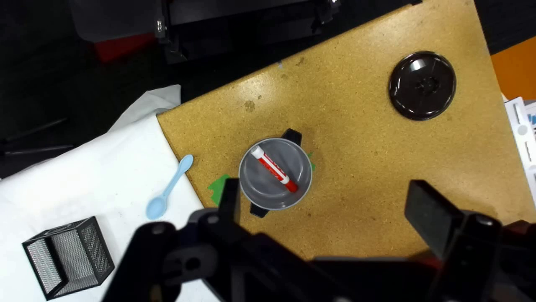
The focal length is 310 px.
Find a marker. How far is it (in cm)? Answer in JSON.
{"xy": [274, 169], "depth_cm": 52.4}
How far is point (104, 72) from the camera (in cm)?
125.8
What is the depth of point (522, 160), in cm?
65.0
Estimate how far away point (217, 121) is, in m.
0.555
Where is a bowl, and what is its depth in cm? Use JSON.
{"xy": [264, 187], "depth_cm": 57.5}
